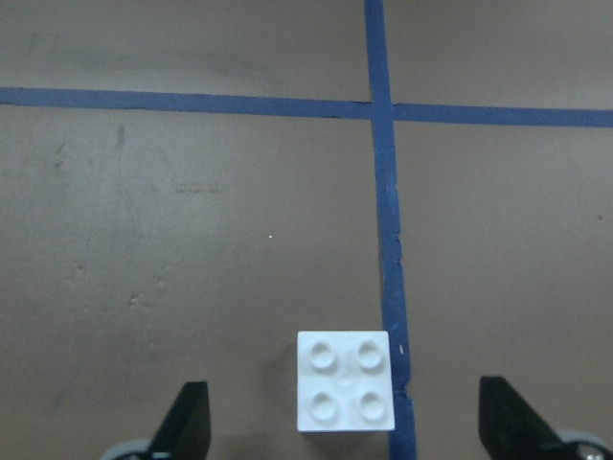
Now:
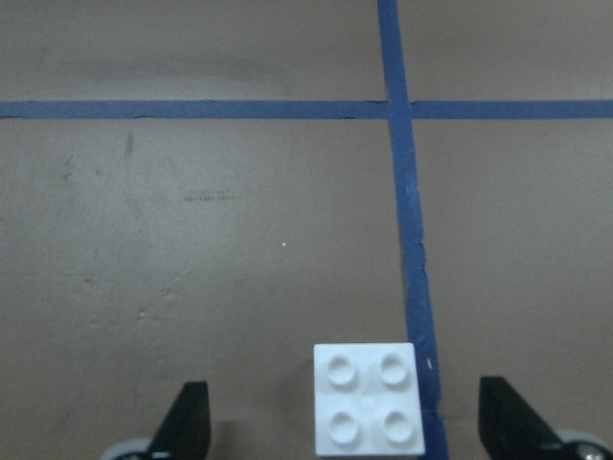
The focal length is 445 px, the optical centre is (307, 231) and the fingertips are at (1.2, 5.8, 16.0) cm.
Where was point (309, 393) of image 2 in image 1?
[292, 375]
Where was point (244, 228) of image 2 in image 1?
[233, 220]
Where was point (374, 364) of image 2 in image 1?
[352, 350]
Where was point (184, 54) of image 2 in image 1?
[176, 46]
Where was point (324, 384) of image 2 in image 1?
[306, 368]
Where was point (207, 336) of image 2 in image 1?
[196, 322]
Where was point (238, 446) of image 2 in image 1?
[224, 423]
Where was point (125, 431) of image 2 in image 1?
[118, 408]
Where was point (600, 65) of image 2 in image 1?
[568, 76]
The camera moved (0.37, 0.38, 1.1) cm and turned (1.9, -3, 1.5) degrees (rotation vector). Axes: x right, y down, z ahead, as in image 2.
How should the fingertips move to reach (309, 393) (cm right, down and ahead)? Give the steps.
Match in image 1: (292, 375)
Lens distortion: small
Without the rotation = (292, 375) rotated by (-1.9, 3, -1.5) degrees = (319, 392)
Parallax in x = 319 - 309 = 10 px
Pixels from centre = 319 - 307 = 12 px
Depth = (focal length * move right - pixels from centre * move ahead) / parallax = (445 * 0.37 - 12 * 1.1) / 10 = (164.65 - 13.2) / 10 = 151.45 / 10 = 15.1 cm
Right of the camera = (x - centre x) * depth / focal length = (309 - 307) * 15.1 / 445 = 0.1 cm
Down from the camera = (y - centre y) * depth / focal length = (393 - 231) * 15.1 / 445 = 5.5 cm
Offset = (right, down, depth) - fingertips = (0.1, 5.5, 15.1) - (1.2, 5.8, 16.0) = (-1.1, -0.3, -0.9) cm
Between the fingers? yes
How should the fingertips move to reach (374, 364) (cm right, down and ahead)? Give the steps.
Match in image 1: (352, 350)
Lens distortion: small
Without the rotation = (352, 350) rotated by (-1.9, 3, -1.5) degrees = (380, 365)
Parallax in x = 380 - 374 = 6 px, too small to triangulate
Depth: about 14.1 cm
Right of the camera = (x - centre x) * depth / focal length = (374 - 307) * 14.1 / 445 = 2.1 cm
Down from the camera = (y - centre y) * depth / focal length = (364 - 231) * 14.1 / 445 = 4.2 cm
Offset = (right, down, depth) - fingertips = (2.1, 4.2, 14.1) - (1.2, 5.8, 16.0) = (0.9, -1.6, -1.9) cm
Between the fingers? maybe
